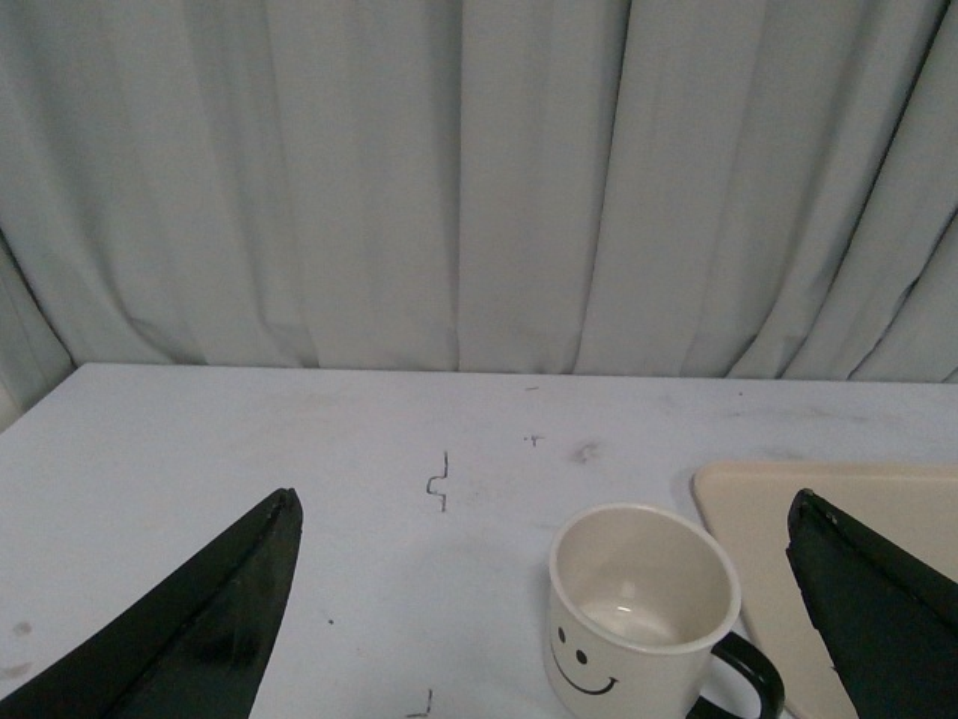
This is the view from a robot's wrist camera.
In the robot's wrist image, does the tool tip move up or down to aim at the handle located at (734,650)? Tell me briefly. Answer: In the picture, down.
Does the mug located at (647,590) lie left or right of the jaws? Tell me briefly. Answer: That's right.
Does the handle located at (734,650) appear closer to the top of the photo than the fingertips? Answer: No.
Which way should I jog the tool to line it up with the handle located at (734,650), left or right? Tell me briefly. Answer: That's right.
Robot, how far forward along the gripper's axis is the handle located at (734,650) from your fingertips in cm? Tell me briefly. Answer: That'd be 9.8 cm.
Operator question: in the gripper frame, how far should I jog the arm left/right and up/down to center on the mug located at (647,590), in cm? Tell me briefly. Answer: You'd move 9.8 cm to the right and 24.1 cm down.
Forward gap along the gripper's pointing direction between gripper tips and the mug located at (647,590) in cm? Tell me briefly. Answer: 17.8 cm in the pointing direction.
